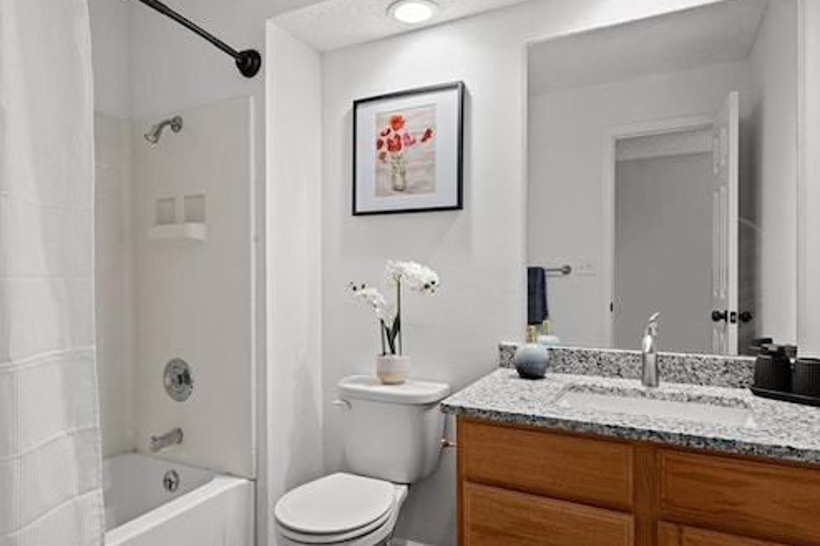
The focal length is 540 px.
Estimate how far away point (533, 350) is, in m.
1.819
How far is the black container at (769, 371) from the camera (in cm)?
152.6
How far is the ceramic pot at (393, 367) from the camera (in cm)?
207.8
